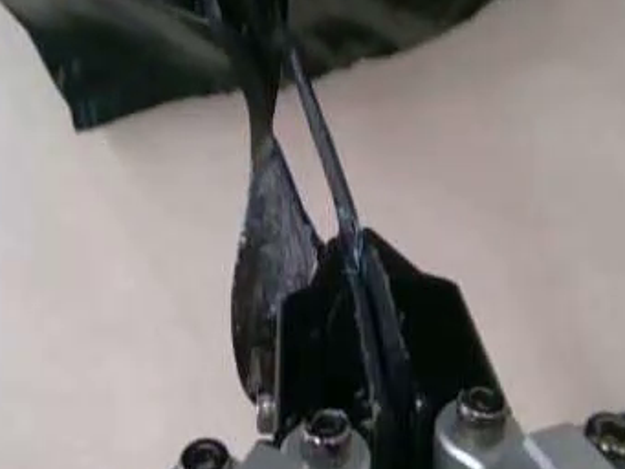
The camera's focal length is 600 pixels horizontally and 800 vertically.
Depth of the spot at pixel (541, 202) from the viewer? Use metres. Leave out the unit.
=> 0.342
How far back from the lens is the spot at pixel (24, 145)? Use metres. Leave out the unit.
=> 0.364
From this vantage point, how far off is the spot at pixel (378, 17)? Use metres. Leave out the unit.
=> 0.269
